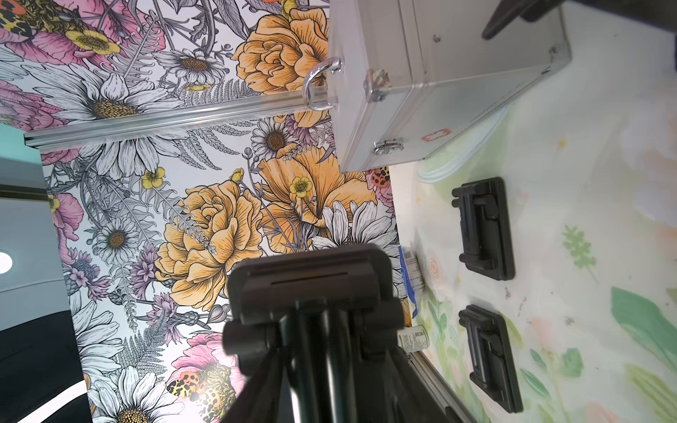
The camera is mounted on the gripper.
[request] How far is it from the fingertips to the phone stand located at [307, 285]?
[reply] 3.5 cm.
